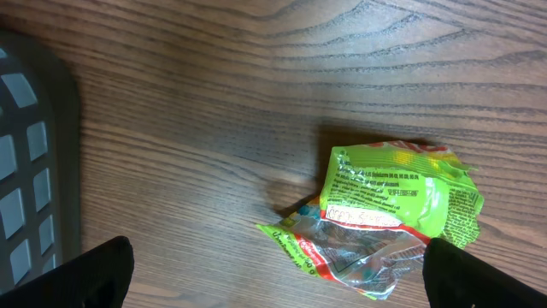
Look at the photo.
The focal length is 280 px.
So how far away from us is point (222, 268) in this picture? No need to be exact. About 0.26 meters
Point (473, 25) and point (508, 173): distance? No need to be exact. About 0.11 meters
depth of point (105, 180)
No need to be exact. About 0.23 meters
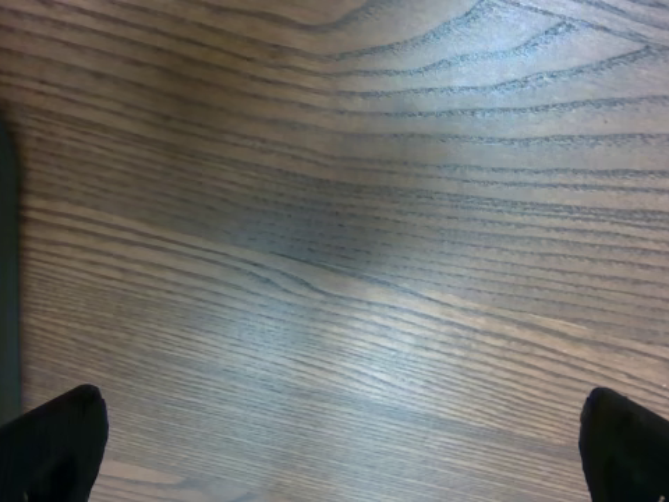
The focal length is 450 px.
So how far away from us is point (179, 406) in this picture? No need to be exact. About 0.26 meters
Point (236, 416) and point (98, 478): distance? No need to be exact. About 0.11 meters
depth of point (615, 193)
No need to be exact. About 0.19 meters
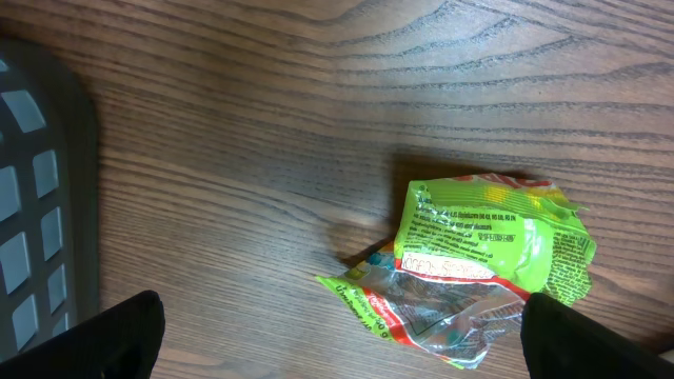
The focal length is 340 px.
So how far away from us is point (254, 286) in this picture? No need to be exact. About 0.25 meters
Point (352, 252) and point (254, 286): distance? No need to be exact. About 0.08 meters
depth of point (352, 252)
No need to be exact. About 0.23 meters
